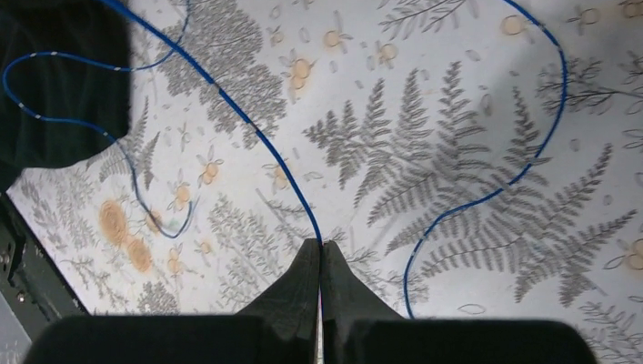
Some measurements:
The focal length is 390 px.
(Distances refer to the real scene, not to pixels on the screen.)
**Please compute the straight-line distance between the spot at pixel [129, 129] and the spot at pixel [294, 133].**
15.7 centimeters

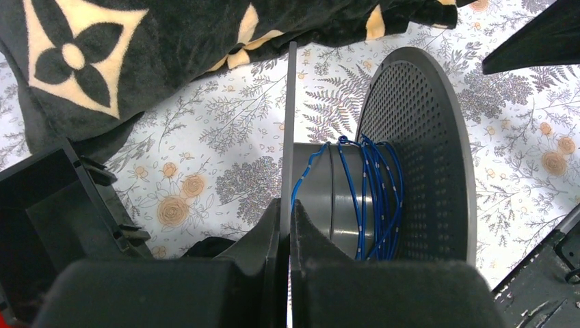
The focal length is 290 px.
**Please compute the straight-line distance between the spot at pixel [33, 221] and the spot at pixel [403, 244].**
43.1 centimeters

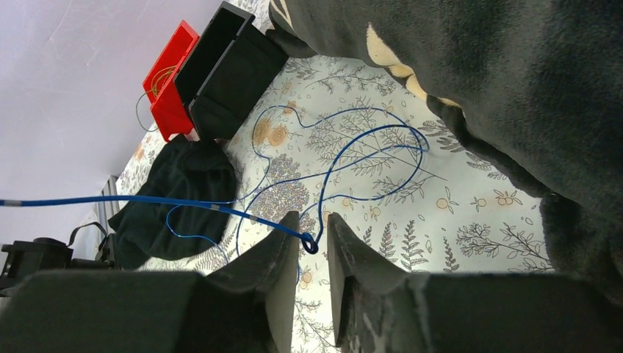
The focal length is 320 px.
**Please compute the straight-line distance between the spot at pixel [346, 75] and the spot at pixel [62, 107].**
63.3 centimeters

